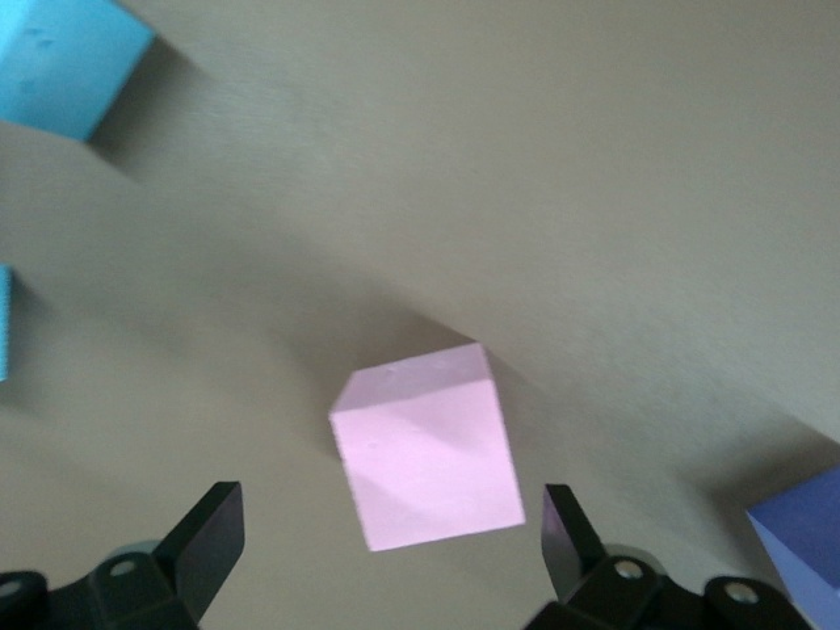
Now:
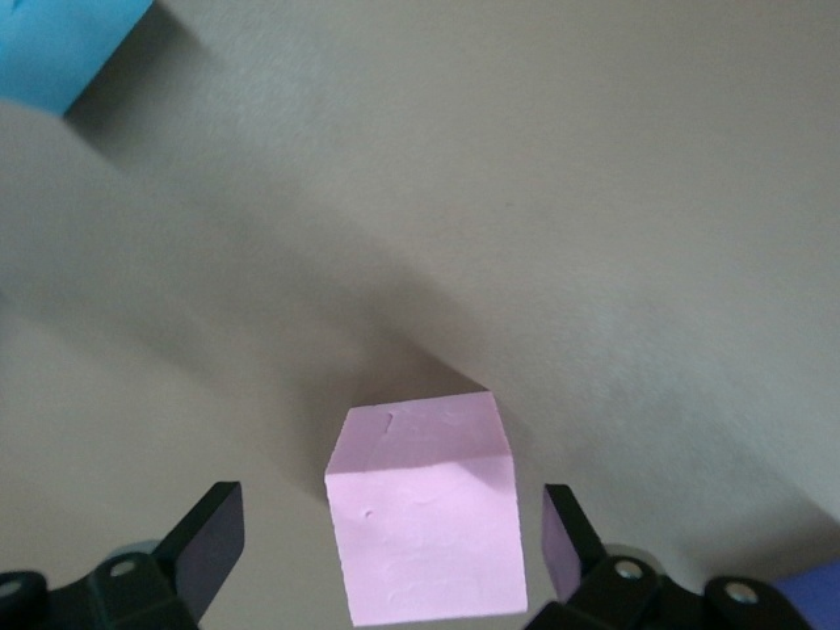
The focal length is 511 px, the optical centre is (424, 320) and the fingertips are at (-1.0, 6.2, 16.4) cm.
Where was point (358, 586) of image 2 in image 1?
[372, 513]
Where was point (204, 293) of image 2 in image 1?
[217, 281]
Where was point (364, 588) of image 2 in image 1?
[377, 515]
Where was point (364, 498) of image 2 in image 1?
[367, 431]
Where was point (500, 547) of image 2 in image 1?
[494, 467]
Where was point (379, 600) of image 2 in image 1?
[392, 524]
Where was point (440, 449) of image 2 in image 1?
[432, 385]
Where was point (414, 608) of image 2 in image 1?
[423, 528]
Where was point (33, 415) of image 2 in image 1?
[78, 404]
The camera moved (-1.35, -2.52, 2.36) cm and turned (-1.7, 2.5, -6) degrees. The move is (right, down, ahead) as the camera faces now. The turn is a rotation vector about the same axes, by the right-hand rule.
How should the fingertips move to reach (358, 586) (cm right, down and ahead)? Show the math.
In image 1: (372, 513)
Lens distortion: small
Without the rotation = (372, 513) rotated by (1.7, -2.5, 6) degrees = (331, 489)
Shift in y = 489 - 586 = -97 px
Pixels from centre = 489 - 320 = 169 px
Depth = (focal length · move down - pixels from centre · move ahead) / shift = (511 · (-2.52) - 169 · 2.36) / (-97) = (-1287.72 - 398.84) / (-97) = -1686.56 / (-97) = 17.4 cm
Right of the camera = (x - centre x) · depth / focal length = (358 - 424) · 17.4 / 511 = -2.2 cm
Down from the camera = (y - centre y) · depth / focal length = (586 - 320) · 17.4 / 511 = 9.1 cm
From the fingertips = (right, down, depth) - fingertips = (-2.2, 9.1, 17.4) - (-1.0, 6.2, 16.4) = (-1.2, 2.9, 1.0) cm
Between the fingers? no
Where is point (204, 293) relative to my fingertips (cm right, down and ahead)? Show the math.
In image 1: (217, 281)
Lens distortion: small
Without the rotation = (217, 281) rotated by (1.7, -2.5, 6) degrees = (196, 242)
Shift in y = 242 - 293 = -51 px
Pixels from centre = 242 - 320 = -78 px
Depth = (focal length · move down - pixels from centre · move ahead) / shift = (511 · (-2.52) - (-78) · 2.36) / (-51) = (-1287.72 - (-184.08)) / (-51) = -1103.64 / (-51) = 21.6 cm
Right of the camera = (x - centre x) · depth / focal length = (204 - 424) · 21.6 / 511 = -9.3 cm
Down from the camera = (y - centre y) · depth / focal length = (293 - 320) · 21.6 / 511 = -1.1 cm
From the fingertips = (right, down, depth) - fingertips = (-9.3, -1.1, 21.6) - (-1.0, 6.2, 16.4) = (-8.3, -7.3, 5.2) cm
Between the fingers? no
